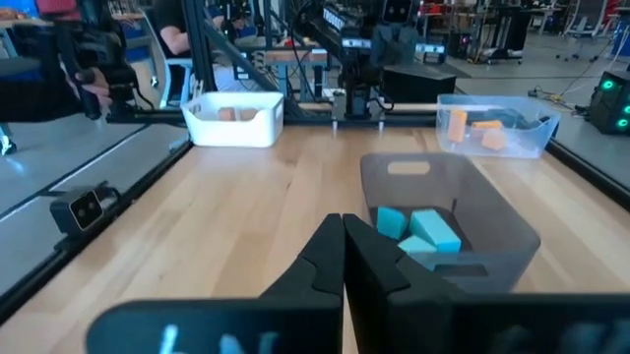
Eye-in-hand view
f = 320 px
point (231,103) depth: 75.4 cm
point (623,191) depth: 45.6 cm
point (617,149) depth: 258.1 cm
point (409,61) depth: 54.0 cm
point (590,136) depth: 283.5 cm
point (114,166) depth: 251.2 cm
